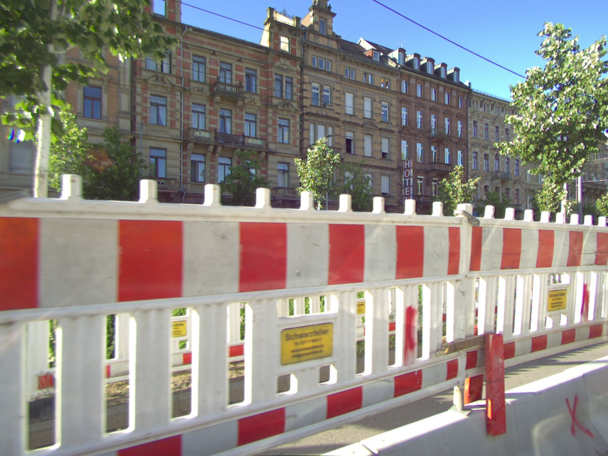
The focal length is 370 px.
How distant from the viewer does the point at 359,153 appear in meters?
37.7

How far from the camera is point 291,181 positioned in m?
33.4

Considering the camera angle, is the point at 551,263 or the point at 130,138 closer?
the point at 551,263

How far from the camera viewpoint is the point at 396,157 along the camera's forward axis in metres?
40.5

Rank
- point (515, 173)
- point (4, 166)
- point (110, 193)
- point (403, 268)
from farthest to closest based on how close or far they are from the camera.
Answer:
point (515, 173) > point (4, 166) > point (110, 193) > point (403, 268)

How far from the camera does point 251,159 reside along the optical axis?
2633 cm

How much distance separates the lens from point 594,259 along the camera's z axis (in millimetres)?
2974

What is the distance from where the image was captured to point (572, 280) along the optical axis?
2.80m

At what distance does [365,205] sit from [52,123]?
29.3 metres

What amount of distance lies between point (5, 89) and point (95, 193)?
68.3 ft

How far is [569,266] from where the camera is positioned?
2818 mm

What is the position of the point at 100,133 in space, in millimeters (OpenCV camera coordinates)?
(-12036, -5386, 21947)

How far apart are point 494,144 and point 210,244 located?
23.9 metres

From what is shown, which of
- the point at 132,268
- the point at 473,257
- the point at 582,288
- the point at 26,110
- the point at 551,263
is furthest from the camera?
the point at 132,268

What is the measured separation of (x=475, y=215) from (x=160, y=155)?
33936 mm

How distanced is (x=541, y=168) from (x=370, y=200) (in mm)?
21869

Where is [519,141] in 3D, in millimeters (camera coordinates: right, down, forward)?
(5261, -2034, 9249)

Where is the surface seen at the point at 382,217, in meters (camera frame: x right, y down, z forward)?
(8.26, -1.01, 39.81)

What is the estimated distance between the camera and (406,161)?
39.1 meters

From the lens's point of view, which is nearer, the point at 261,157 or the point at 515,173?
the point at 261,157

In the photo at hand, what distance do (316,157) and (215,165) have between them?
576 inches

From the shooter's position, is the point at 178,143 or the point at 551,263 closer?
the point at 551,263

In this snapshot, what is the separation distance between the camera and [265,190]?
32.0 m
